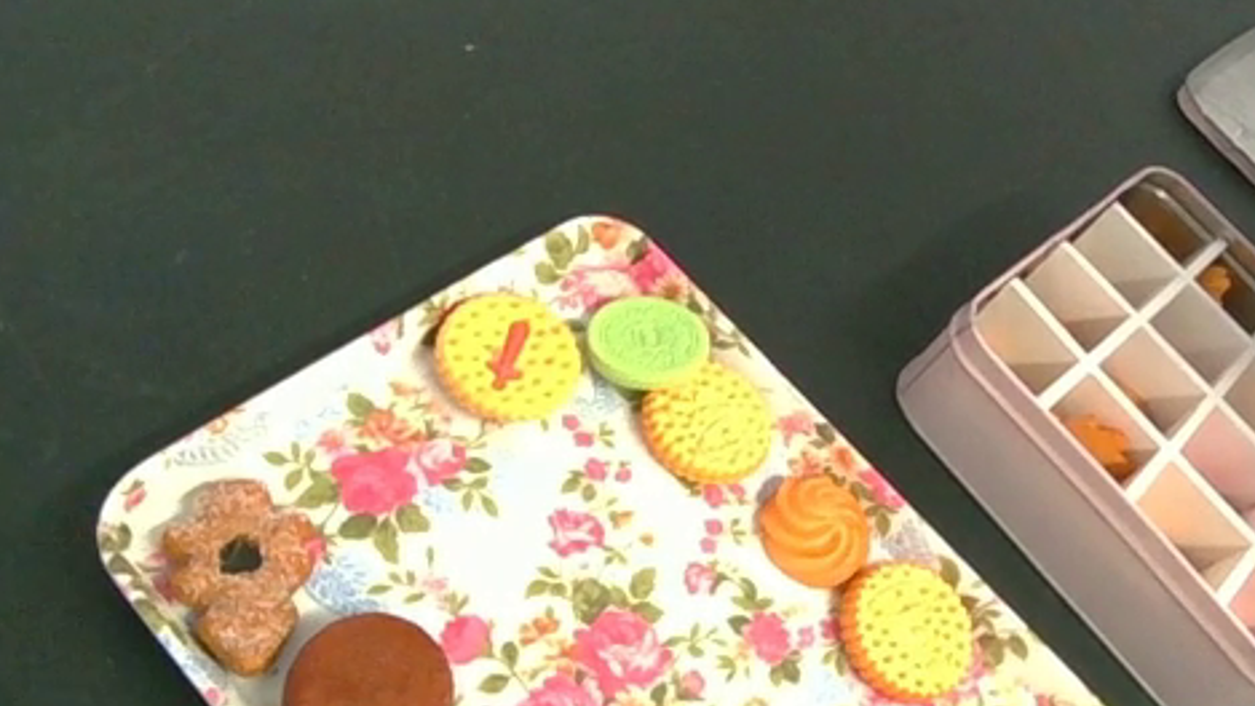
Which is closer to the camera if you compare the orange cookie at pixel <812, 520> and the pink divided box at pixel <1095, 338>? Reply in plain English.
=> I'd say the orange cookie.
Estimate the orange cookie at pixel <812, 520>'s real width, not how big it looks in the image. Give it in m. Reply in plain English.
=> My estimate is 0.039 metres.
